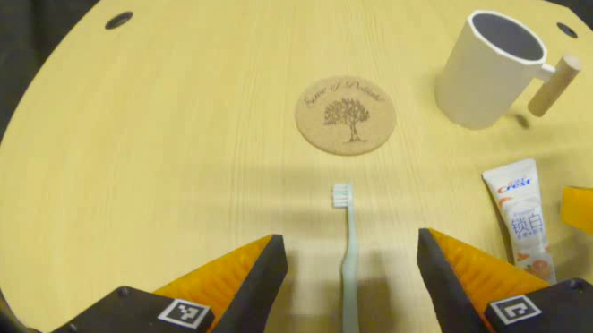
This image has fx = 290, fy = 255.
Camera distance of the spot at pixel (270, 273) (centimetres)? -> The depth is 13.2 centimetres.
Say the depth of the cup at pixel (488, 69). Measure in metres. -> It's 0.181 metres away.
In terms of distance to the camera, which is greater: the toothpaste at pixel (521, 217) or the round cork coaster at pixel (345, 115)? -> Farther: the round cork coaster
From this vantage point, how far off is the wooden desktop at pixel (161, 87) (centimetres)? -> 29.0 centimetres or so.
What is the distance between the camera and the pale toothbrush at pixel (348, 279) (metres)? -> 0.194 metres or so.
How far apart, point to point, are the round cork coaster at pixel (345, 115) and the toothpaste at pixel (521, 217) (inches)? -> It comes to 7.5 inches.
